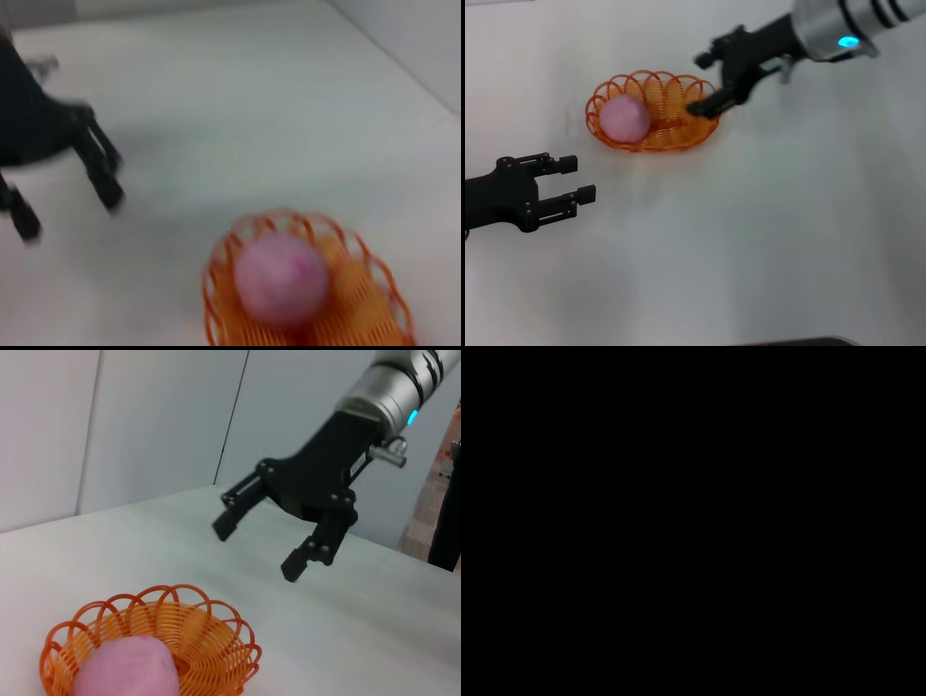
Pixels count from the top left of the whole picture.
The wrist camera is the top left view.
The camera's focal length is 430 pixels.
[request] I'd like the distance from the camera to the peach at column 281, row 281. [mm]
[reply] 273 millimetres
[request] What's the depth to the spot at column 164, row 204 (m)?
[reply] 0.397 metres
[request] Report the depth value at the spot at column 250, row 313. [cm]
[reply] 29.1 centimetres
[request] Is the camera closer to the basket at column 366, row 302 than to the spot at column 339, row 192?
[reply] yep
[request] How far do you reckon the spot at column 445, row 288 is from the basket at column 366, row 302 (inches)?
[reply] 3.2 inches
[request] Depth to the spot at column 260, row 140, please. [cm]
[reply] 46.7 centimetres
